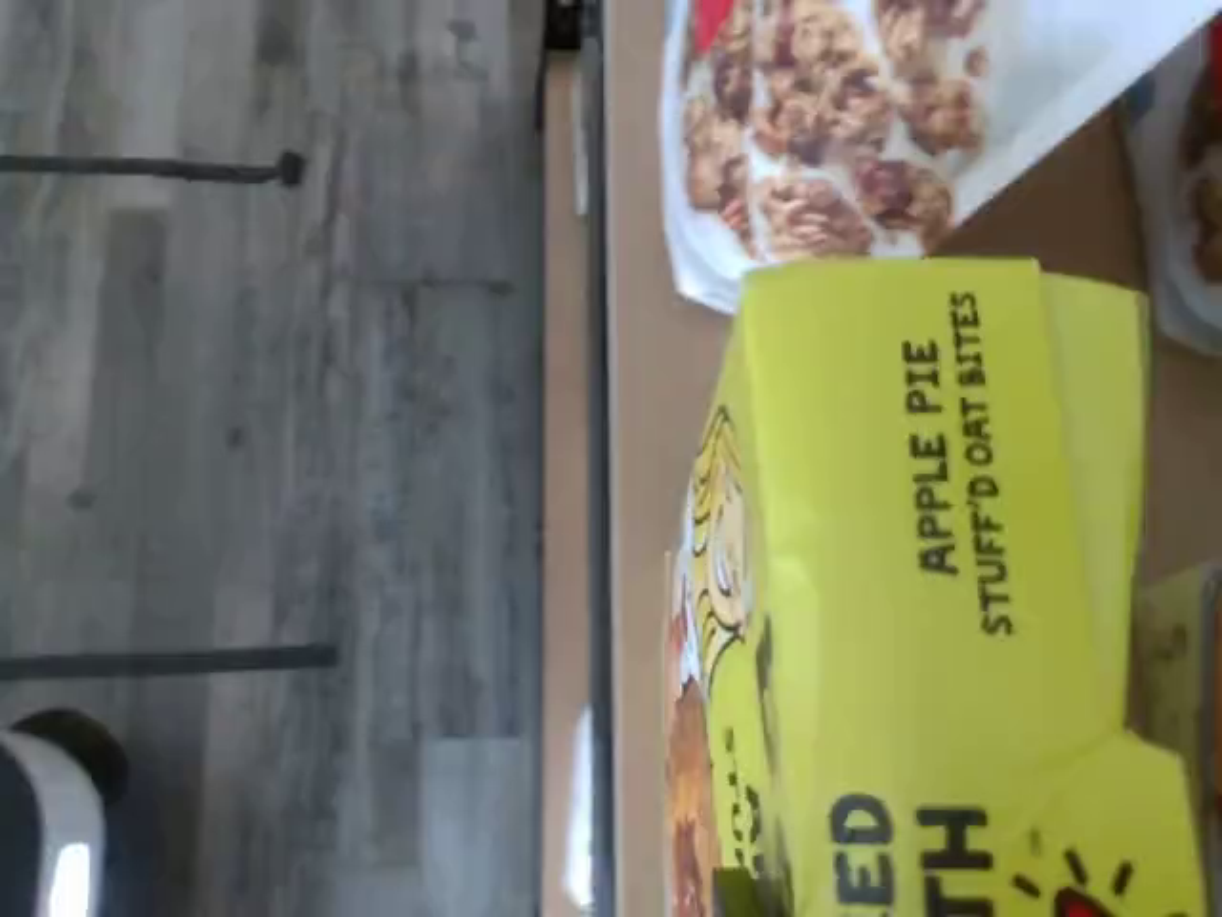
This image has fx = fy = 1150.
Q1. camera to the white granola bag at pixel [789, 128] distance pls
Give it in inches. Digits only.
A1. 9.3

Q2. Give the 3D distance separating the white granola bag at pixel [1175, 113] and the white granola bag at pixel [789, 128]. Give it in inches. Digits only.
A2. 5.2

